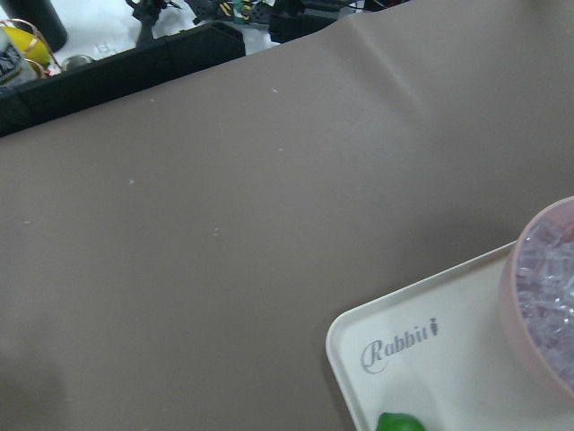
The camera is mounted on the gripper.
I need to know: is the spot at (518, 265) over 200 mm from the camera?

yes

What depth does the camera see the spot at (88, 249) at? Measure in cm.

Roughly 45.2 cm from the viewpoint.

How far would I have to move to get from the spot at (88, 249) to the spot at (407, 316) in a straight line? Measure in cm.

Around 34.5 cm.

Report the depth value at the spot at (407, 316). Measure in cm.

Its depth is about 42.3 cm.

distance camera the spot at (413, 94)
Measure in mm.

Looks like 553 mm.

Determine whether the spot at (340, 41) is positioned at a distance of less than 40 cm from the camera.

no

